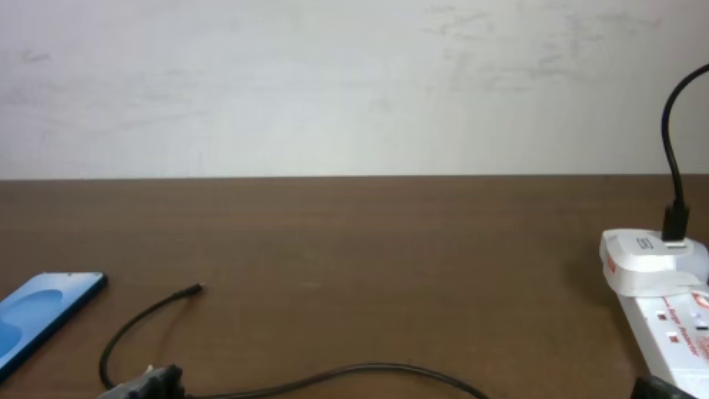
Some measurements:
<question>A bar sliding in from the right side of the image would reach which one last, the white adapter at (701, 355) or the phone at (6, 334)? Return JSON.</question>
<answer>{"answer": "the phone"}</answer>
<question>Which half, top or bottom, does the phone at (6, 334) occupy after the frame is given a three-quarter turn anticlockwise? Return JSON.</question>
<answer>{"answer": "top"}</answer>
